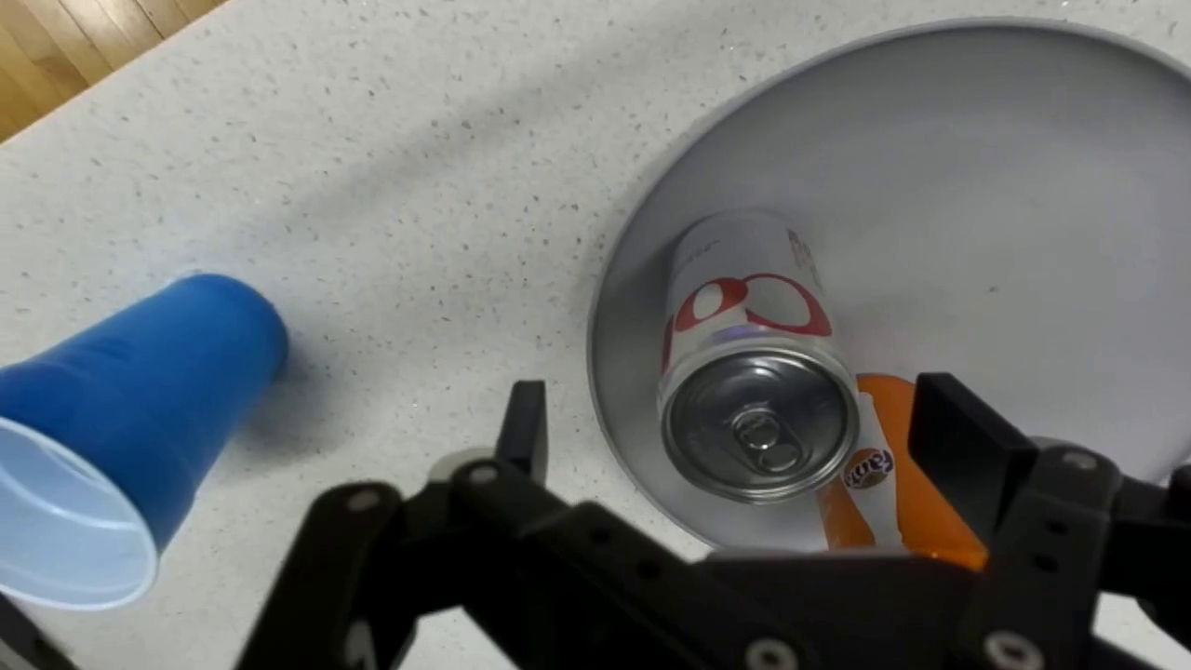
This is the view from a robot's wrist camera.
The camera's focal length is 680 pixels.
Question: what's the real distance the grey plate located at [965, 150] to the Coke can located at [758, 412]
Answer: 5.4 inches

Question: Which one's further back, the orange can located at [882, 505] or the Coke can located at [758, 412]?
Answer: The orange can

Question: I'm curious how wide the Coke can located at [758, 412] is.
Answer: 1.9 inches

